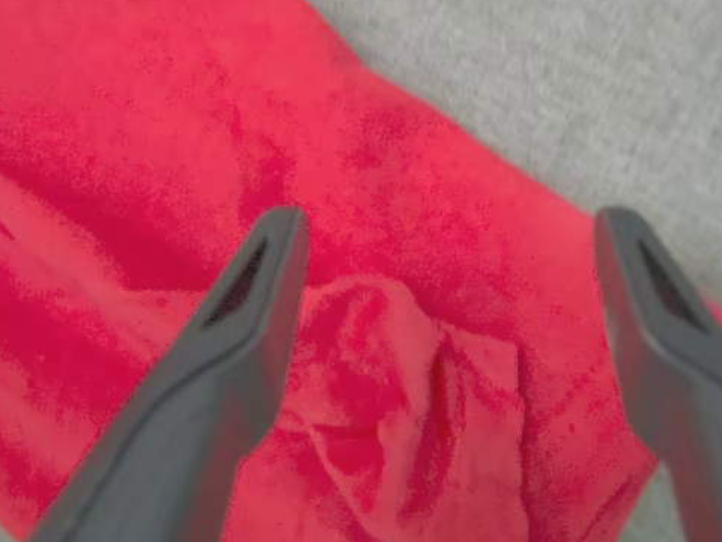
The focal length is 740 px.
camera range to the spot at pixel x=124, y=252 (meters): 0.174
the spot at pixel x=573, y=456 distance to camera (meters): 0.148
the spot at pixel x=579, y=3 depth (from camera) (meters): 0.155
the spot at pixel x=578, y=285/the spot at pixel x=48, y=237 closer to camera: spot at pixel x=578, y=285
the spot at pixel x=456, y=485 distance to camera (meters): 0.150
